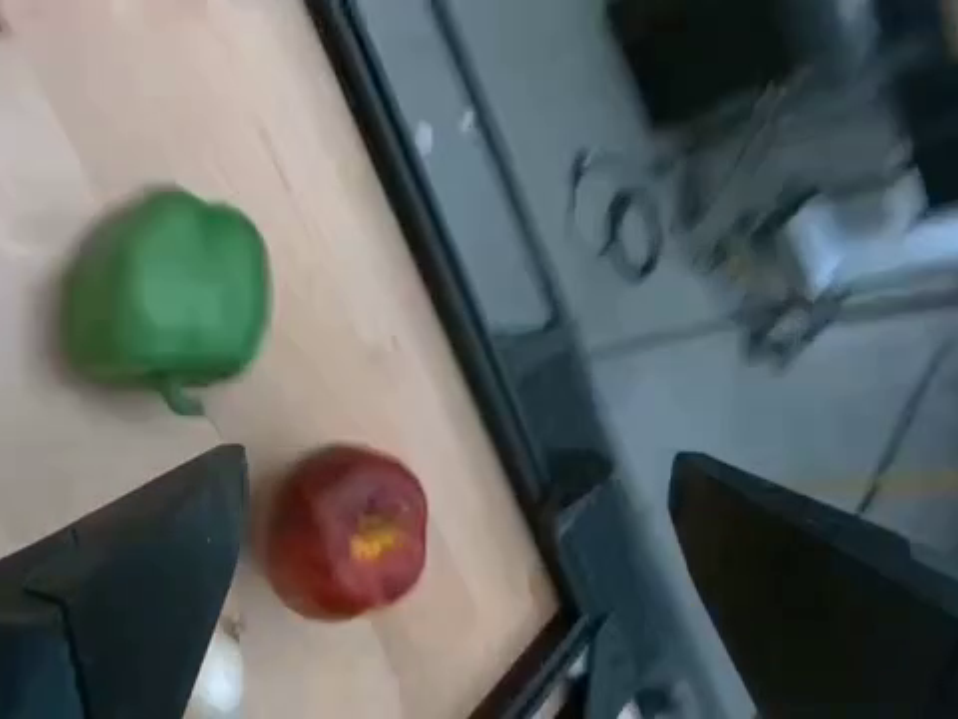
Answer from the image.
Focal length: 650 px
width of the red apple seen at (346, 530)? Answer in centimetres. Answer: To grasp the red apple seen at (346, 530), the gripper must open about 6.7 cm.
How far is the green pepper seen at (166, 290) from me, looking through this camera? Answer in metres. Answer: From the viewpoint of this photo, the green pepper seen at (166, 290) is 0.235 m away.
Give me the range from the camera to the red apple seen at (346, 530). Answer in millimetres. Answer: The red apple seen at (346, 530) sits 261 mm from the camera.
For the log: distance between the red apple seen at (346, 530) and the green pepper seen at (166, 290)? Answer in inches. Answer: The actual distance between the red apple seen at (346, 530) and the green pepper seen at (166, 290) is close to 4.6 in.
